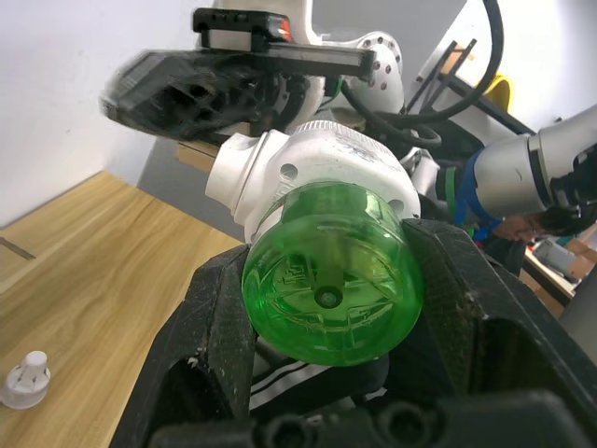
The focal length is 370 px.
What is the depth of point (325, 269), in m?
0.08
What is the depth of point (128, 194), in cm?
49.3
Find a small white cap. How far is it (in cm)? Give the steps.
Location: (26, 378)
Endpoints: (15, 408), (41, 352)
Apparent size = √((41 - 15)² + (408 - 352)²) = 62 px
Physical size ≈ 3.8 cm
Distance = focal length × physical size / apparent size = 370 × 3.8 / 62 = 22.7 cm
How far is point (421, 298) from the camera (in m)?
0.09
